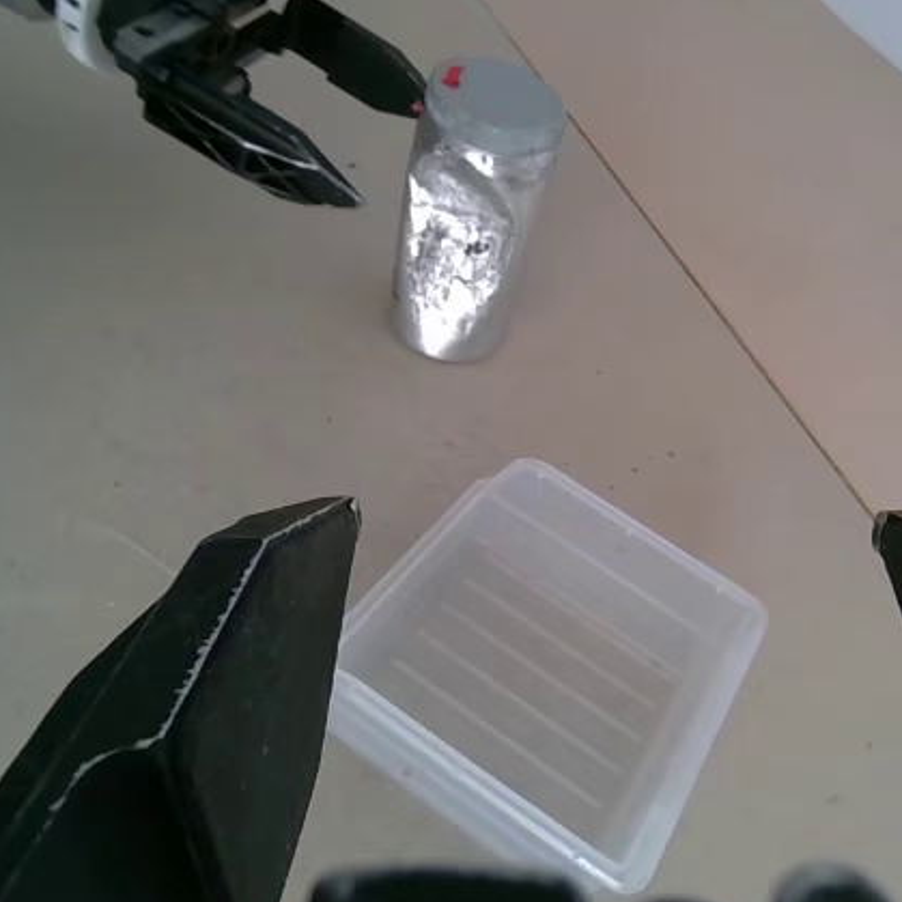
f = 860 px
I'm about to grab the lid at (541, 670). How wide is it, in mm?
It's about 113 mm across.
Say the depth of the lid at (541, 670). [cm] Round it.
It's 28 cm away.
